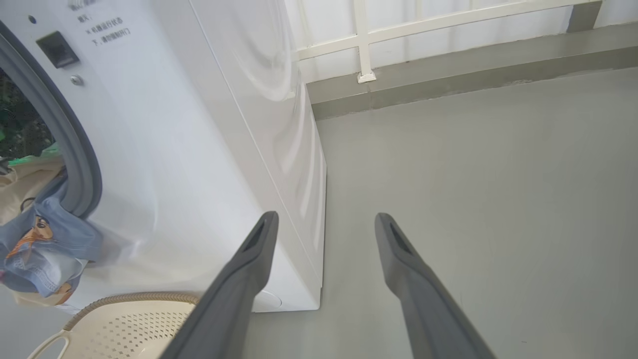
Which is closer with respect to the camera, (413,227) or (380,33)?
(413,227)

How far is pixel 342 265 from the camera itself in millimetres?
478

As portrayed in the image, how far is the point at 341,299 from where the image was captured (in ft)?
1.401

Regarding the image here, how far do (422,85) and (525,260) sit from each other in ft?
2.141

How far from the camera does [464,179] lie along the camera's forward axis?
22.50 inches

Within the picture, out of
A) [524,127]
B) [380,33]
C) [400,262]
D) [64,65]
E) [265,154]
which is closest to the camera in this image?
[400,262]

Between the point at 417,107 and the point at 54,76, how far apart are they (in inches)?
36.03

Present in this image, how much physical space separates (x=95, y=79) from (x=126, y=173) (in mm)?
95

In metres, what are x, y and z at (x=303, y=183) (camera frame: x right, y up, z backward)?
(-0.025, -0.010, -0.420)

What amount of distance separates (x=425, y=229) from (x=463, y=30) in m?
0.835

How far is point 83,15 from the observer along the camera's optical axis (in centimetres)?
13.6

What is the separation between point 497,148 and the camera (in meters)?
0.623

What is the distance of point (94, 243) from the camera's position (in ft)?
0.971

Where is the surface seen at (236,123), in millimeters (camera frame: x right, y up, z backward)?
(-73, 48, -217)

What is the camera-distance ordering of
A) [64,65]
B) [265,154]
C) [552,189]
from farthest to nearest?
[552,189], [265,154], [64,65]

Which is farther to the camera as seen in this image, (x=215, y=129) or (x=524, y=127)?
(x=524, y=127)

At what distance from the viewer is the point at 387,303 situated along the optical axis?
40.5 centimetres

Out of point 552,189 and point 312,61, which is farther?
point 312,61

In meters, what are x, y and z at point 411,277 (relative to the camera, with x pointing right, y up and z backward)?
(0.026, -0.028, -0.069)

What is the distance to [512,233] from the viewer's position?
17.47 inches

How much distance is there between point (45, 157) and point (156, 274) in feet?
0.726

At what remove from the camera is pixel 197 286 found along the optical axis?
34.0 centimetres

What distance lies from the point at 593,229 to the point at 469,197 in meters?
0.205
